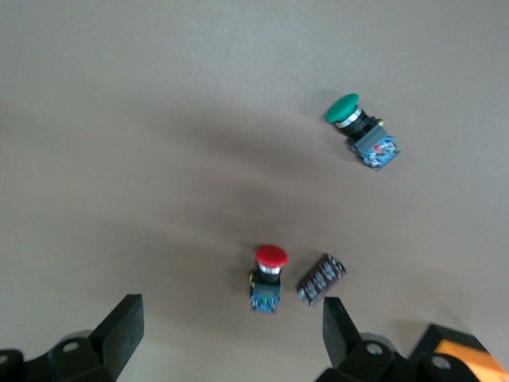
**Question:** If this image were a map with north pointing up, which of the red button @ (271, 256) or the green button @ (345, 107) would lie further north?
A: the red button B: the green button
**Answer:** B

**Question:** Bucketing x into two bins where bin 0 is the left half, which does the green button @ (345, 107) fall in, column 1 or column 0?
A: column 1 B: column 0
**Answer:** A

